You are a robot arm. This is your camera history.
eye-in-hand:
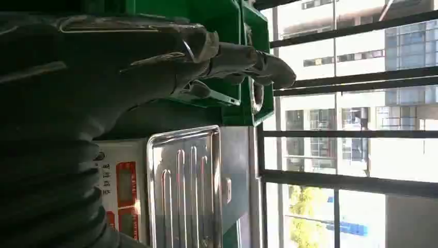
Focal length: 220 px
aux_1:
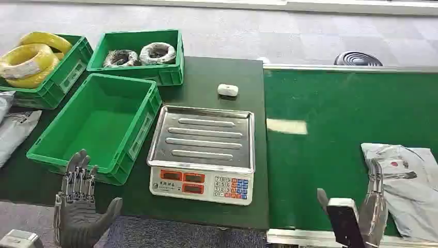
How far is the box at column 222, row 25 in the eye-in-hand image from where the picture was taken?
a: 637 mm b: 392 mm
a
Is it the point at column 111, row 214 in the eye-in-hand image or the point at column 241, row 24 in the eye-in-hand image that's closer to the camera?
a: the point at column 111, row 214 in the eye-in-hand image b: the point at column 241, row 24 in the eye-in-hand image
a
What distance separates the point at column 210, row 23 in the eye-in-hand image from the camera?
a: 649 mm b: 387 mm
a
